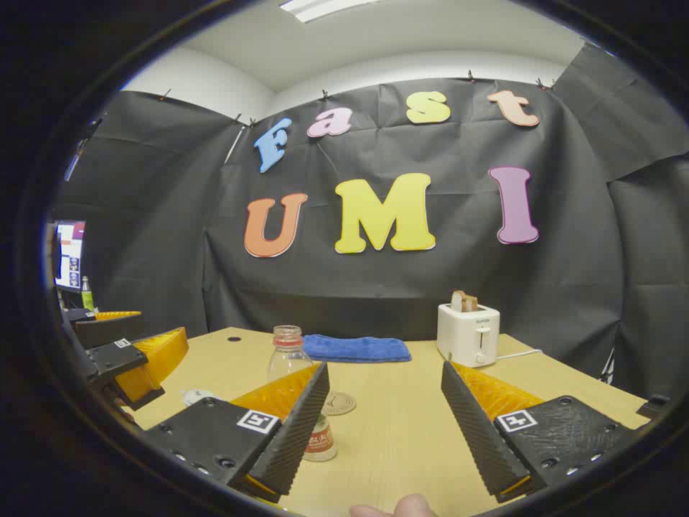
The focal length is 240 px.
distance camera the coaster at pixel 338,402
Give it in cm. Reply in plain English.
The estimated depth of the coaster at pixel 338,402 from the camera is 36.4 centimetres.

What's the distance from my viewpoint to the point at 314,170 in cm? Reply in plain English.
The image puts the point at 314,170 at a depth of 93.4 centimetres.

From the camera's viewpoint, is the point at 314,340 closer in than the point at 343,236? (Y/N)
Y

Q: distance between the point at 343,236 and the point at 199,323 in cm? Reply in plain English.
distance from the point at 343,236 to the point at 199,323 is roughly 88.5 centimetres

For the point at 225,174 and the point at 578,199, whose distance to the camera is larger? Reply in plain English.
Out of the point at 225,174 and the point at 578,199, the one further from the camera is the point at 225,174.

